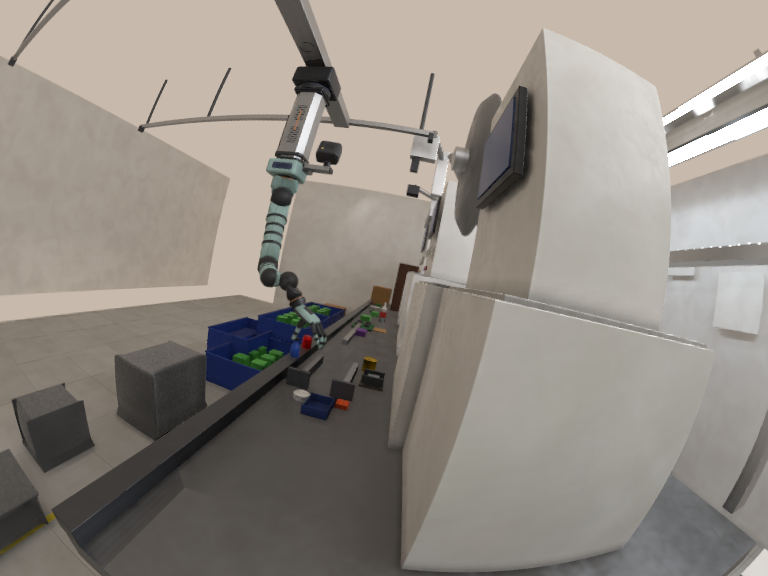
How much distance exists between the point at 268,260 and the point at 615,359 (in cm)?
128.1

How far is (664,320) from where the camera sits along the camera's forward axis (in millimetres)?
2380

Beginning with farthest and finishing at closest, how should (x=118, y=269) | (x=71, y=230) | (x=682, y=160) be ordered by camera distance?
(x=118, y=269) > (x=71, y=230) > (x=682, y=160)

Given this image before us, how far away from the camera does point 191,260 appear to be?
6845 millimetres

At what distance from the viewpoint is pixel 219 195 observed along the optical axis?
7.408m

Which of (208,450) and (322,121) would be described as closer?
(208,450)

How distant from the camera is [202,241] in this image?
23.499 ft

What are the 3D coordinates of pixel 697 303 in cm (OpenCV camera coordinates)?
(336.6, 16.6, 187.9)

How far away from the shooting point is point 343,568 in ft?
1.233

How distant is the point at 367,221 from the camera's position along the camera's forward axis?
6896 mm

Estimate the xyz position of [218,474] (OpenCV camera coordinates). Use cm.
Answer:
(-40.3, 45.4, 54.1)

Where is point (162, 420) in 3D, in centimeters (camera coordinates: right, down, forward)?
(-149.2, 89.3, 145.7)

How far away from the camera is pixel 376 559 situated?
1.356ft

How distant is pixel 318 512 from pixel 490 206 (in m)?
0.875

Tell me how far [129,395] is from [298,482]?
1630mm

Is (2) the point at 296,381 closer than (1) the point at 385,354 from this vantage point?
Yes

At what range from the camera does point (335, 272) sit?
274.80 inches

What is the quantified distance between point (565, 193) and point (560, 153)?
2.87 inches

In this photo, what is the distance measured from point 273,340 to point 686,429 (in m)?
3.719

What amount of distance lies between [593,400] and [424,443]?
36.1cm

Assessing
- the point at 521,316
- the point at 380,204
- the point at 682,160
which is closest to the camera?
the point at 521,316

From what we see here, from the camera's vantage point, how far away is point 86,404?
1.261m

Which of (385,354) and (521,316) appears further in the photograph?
(385,354)
